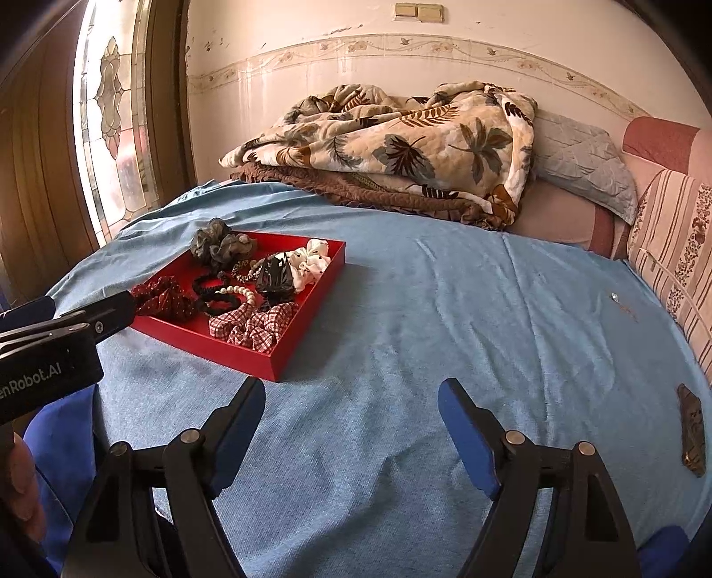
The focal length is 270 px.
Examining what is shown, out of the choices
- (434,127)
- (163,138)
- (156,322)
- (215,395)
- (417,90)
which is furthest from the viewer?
(163,138)

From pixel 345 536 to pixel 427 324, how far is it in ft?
0.772

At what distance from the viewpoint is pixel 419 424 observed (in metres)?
0.201

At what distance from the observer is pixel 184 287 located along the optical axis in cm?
33.9

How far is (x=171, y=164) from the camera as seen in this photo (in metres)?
0.928

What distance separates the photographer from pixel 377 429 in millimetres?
198

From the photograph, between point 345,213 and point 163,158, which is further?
point 163,158

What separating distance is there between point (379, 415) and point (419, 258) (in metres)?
0.293

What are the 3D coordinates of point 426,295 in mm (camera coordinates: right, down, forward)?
(98, -15, 349)

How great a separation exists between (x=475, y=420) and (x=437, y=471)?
0.120 m

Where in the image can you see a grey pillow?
(583, 160)

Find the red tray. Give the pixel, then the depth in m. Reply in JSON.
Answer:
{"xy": [200, 347], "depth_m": 0.235}

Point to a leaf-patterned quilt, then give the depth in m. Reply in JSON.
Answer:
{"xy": [400, 147], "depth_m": 0.530}

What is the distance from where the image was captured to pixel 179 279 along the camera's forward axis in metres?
0.351

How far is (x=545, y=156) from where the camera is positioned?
447 millimetres

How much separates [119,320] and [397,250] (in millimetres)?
415

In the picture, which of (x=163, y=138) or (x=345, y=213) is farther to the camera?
(x=163, y=138)

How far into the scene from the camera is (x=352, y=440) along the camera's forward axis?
190mm

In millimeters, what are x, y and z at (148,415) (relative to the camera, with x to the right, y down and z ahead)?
(-188, 101, 187)

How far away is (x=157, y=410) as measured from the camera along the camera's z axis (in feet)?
0.632
